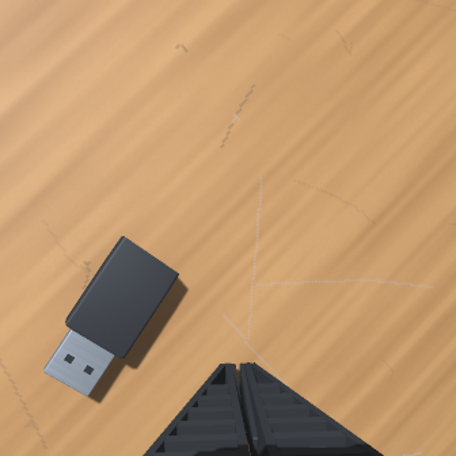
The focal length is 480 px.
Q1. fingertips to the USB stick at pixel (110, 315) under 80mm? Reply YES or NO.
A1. YES

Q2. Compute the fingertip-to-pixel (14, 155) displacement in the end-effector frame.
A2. left 52mm, up 55mm, forward 7mm

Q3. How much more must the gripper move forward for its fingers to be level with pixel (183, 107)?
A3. 19mm

